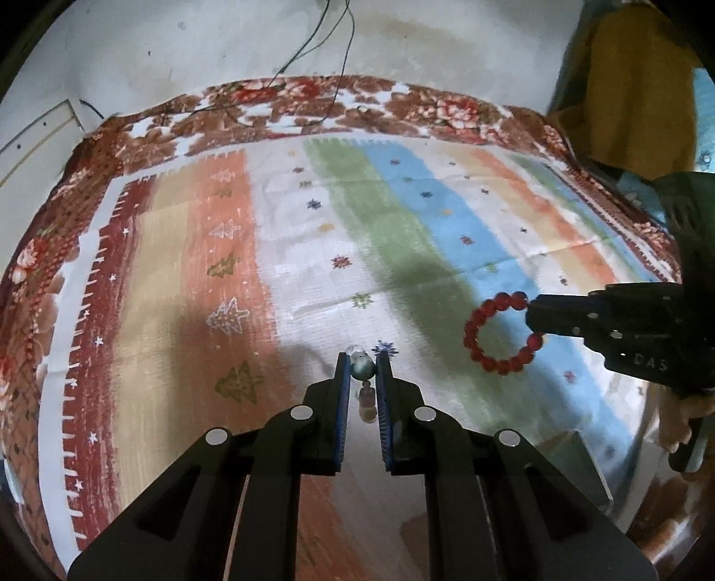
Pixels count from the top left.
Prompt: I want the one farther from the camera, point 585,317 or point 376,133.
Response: Depth comparison of point 585,317 and point 376,133: the farther is point 376,133.

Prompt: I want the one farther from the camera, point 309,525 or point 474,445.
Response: Depth comparison of point 309,525 and point 474,445: the farther is point 309,525.

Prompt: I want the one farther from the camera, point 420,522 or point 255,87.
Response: Depth comparison of point 420,522 and point 255,87: the farther is point 255,87.

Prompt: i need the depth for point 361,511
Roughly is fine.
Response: Point 361,511 has a depth from the camera of 0.15 m.

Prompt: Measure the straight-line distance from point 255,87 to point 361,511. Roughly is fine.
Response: Measured point to point, point 255,87 and point 361,511 are 1.00 m apart.

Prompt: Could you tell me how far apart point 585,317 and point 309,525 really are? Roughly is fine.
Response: A straight line from point 585,317 to point 309,525 would be 0.23 m long.

